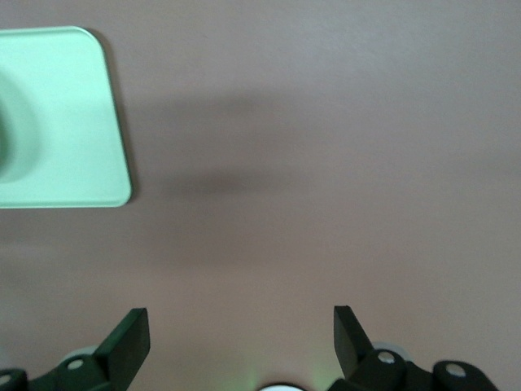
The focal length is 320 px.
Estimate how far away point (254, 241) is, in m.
0.54
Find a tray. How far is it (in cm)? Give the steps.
Position in the image: (62, 152)
Edge pixels: (65, 27), (65, 206)
Size in pixels = 206 − 27 = 179 px
True size ≈ 28.0 cm
Distance from the camera = focal length × true size / size in pixels = 320 × 28.0 / 179 = 50.1 cm
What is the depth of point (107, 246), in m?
0.57
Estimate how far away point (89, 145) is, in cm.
49.3
